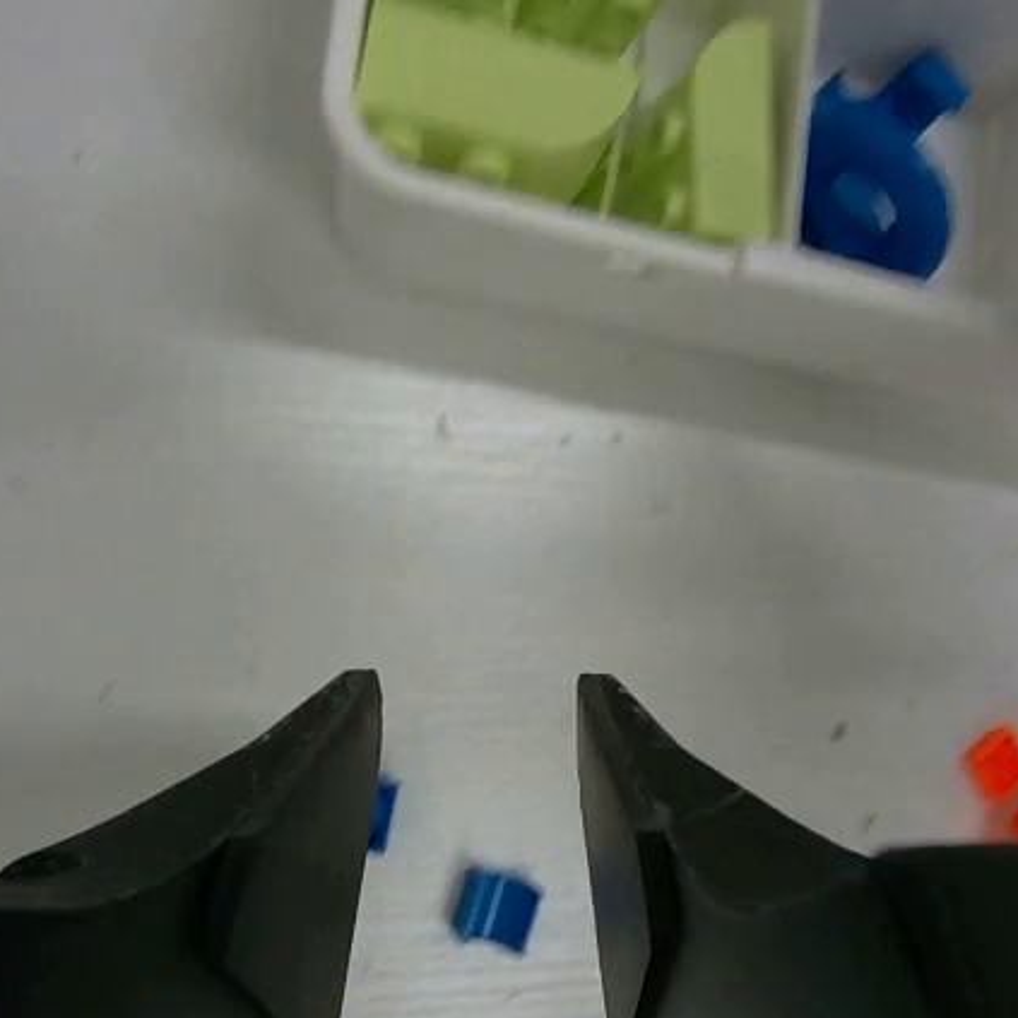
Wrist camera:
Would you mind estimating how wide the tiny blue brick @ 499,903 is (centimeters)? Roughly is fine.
2 cm
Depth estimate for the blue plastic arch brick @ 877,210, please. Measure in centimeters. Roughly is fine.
22 cm
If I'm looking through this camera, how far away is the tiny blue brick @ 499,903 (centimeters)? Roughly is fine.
21 cm
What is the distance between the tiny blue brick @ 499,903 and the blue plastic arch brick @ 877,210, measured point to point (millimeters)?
185 mm
